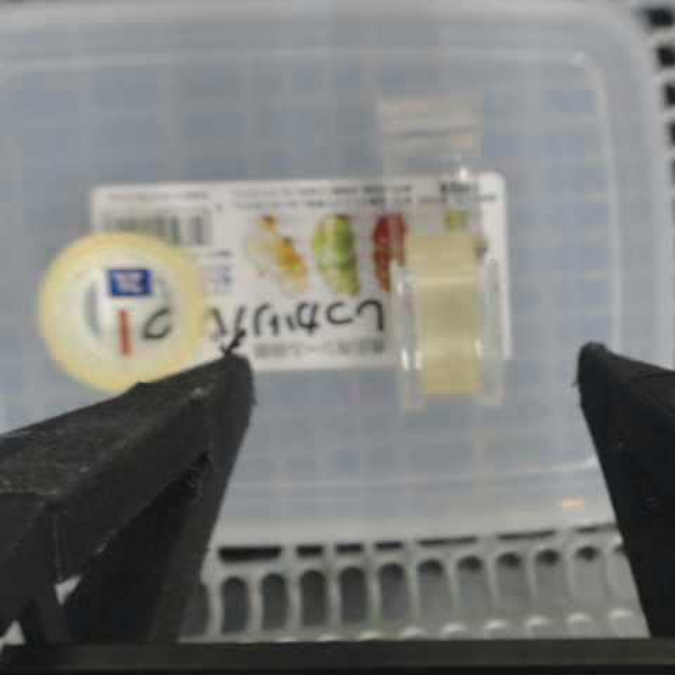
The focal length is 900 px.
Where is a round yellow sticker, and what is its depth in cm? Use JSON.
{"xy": [120, 301], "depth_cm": 25.1}
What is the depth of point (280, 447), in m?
0.258
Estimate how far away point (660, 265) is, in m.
0.259
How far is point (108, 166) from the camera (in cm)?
25.4
